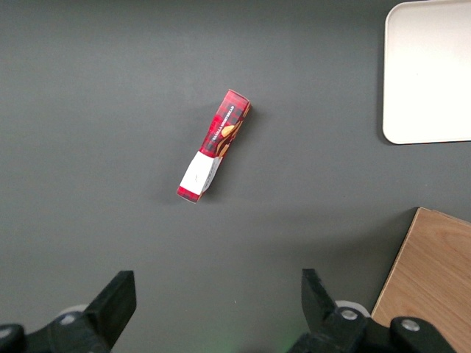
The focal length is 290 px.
Q1. What's the camera depth reading for the box near x=215, y=145?
A1. around 52.8 centimetres

Q2. Which side of the fingers is the box near x=215, y=145 on, and how far over?
A2. left by 2.7 centimetres

